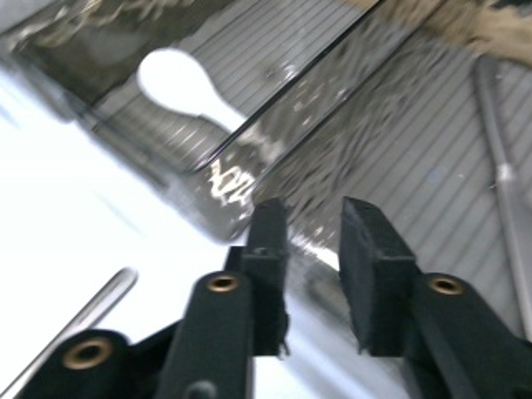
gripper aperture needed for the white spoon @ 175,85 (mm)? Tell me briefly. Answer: The estimated width of the white spoon @ 175,85 is 35 mm.
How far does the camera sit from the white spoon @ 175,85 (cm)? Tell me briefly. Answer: The range from the camera to the white spoon @ 175,85 is 26.3 cm.
